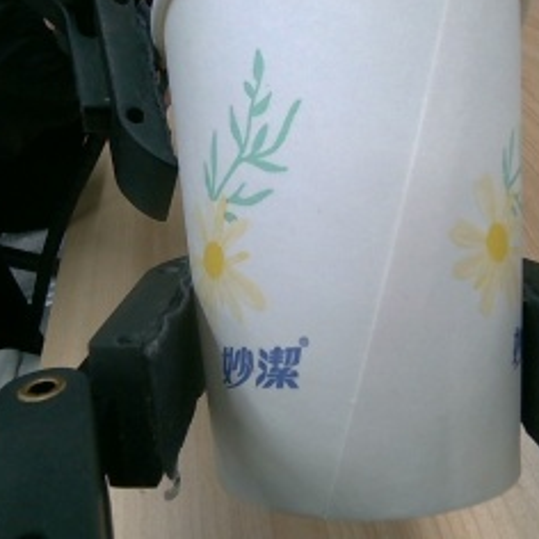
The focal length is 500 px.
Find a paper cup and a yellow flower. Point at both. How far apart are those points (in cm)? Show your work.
Paper cup: pixel (346, 90), depth ≈ 6.1 cm
Yellow flower: pixel (487, 268), depth ≈ 6.8 cm
Offset across the image ≈ 3.0 cm
Depth offset = 6.8 - 6.1 = 0.7 cm
Total distance = √(offset across the image² + depth offset²) = √(3.0² + 0.7²) = 3.1 cm
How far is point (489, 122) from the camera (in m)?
0.066
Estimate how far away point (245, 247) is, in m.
0.068
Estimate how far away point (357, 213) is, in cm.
6.3
